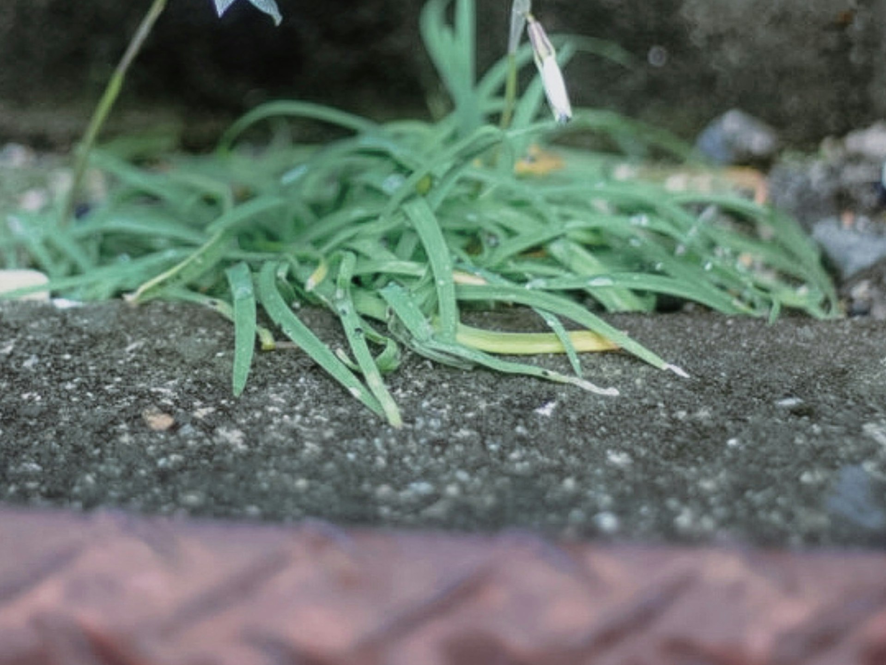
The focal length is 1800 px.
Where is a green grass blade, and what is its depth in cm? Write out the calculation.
Position in the image: (309, 338)
Edge pixels: (257, 276), (375, 412)
Size in pixels = √((375 - 257)² + (412 - 276)²) = 180 px
Actual size ≈ 4.3 cm
Distance from the camera = focal length · actual size / size in pixels = 1800 · 4.3 / 180 = 43.0 cm
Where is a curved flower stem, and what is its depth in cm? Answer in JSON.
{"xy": [115, 88], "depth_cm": 48.8}
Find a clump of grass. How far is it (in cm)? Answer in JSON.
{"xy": [413, 235], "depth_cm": 47.9}
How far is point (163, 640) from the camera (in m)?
0.328
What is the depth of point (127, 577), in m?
0.335
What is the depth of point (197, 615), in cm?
33.1
